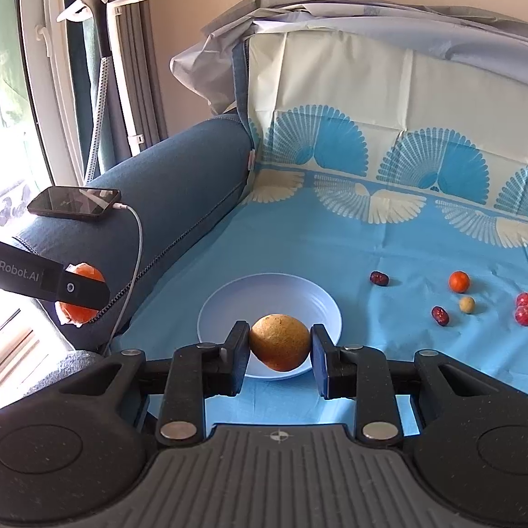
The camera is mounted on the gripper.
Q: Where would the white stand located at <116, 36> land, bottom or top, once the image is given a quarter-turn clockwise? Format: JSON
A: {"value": "top"}
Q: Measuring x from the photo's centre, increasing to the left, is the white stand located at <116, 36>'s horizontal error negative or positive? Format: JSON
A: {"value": "positive"}
